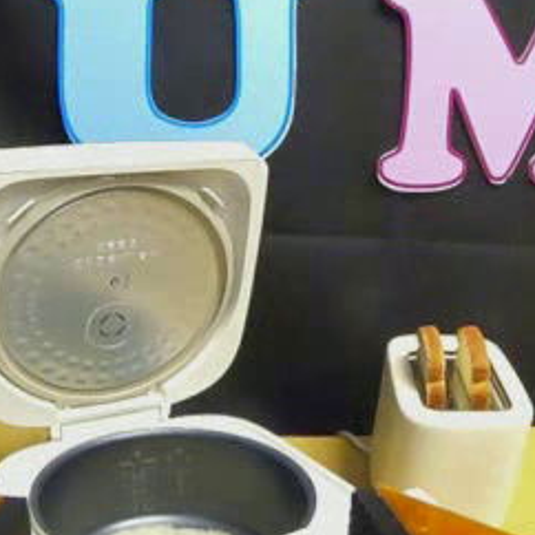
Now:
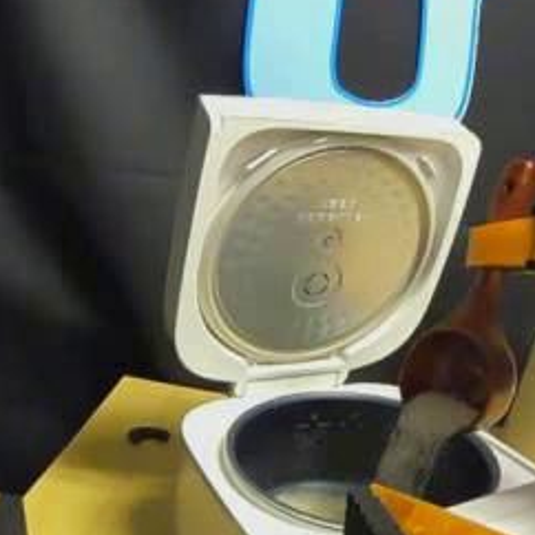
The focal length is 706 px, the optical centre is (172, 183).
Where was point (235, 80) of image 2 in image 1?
[53, 116]
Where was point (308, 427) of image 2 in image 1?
[133, 465]
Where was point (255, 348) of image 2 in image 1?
[62, 393]
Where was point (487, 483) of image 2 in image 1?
[309, 511]
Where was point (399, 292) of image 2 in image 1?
[209, 322]
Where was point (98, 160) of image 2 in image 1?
out of view
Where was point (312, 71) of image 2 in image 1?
[129, 99]
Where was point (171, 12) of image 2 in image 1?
out of view
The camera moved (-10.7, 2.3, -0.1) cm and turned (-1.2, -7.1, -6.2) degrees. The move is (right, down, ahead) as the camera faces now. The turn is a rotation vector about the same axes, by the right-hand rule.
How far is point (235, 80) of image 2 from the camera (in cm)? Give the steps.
Same point in image 1: (53, 116)
Lens distortion: too large to triangulate
Depth by eye ≈ 84.8 cm
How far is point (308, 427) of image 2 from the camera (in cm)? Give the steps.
Same point in image 1: (133, 465)
Lens distortion: too large to triangulate
Depth by eye ≈ 55.7 cm
